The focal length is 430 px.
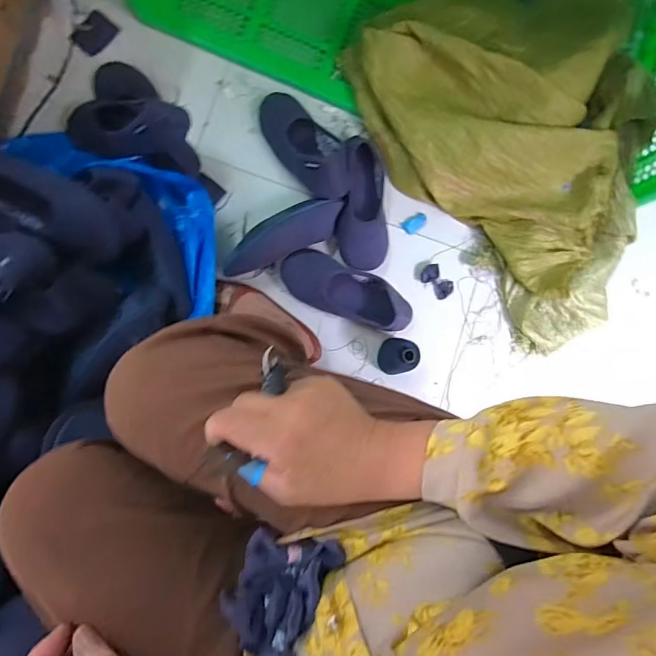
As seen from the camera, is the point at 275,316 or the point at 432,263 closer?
the point at 275,316

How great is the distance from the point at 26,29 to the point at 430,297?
88.2 centimetres

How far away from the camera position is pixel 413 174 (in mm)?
833

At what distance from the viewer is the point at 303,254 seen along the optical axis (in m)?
0.780

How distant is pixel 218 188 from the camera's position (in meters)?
0.840

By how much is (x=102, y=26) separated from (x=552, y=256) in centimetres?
96.9

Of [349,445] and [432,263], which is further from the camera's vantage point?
[432,263]

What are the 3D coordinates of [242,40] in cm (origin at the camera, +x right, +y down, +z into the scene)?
(-16.8, -56.7, 85.0)

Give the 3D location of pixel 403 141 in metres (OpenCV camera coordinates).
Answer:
(0.141, -0.347, 0.802)

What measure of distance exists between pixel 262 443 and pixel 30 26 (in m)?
0.928

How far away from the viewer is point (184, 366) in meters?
0.345

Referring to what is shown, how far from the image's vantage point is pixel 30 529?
0.321 m

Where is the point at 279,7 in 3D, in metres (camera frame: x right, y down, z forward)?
(-0.095, -0.633, 0.852)

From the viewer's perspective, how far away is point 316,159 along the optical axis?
750 mm

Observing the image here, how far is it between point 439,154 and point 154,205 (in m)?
0.521

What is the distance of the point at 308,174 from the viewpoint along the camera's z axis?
767mm

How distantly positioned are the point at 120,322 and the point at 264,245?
0.278 metres

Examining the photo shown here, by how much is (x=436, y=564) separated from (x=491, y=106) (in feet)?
2.531

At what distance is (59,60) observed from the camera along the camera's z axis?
0.802m

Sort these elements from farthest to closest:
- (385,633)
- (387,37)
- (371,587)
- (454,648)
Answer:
(387,37) → (371,587) → (385,633) → (454,648)

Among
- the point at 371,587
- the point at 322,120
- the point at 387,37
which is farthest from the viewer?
the point at 322,120

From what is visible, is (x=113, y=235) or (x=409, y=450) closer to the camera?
(x=409, y=450)

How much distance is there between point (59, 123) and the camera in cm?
82.5
